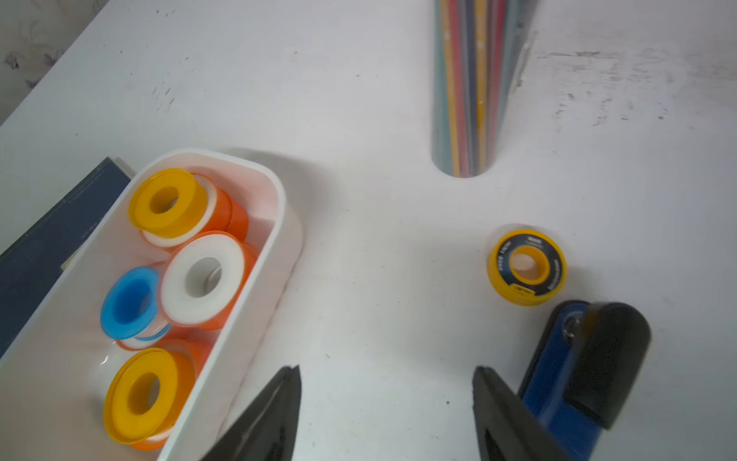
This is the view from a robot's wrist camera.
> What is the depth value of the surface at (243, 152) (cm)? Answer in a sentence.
Along the camera's viewing axis, the surface at (243, 152) is 34.3 centimeters out.
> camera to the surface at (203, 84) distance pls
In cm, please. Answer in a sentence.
The distance from the camera to the surface at (203, 84) is 40.8 centimeters.
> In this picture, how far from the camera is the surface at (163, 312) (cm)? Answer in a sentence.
The depth of the surface at (163, 312) is 22.0 centimeters.
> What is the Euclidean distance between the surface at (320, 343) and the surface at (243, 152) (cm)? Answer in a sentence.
A string stretched from the surface at (320, 343) to the surface at (243, 152) would measure 23.2 centimeters.
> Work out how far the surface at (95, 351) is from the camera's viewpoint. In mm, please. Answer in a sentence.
The z-distance from the camera to the surface at (95, 351) is 267 millimeters.
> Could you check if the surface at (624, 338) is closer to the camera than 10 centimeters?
no
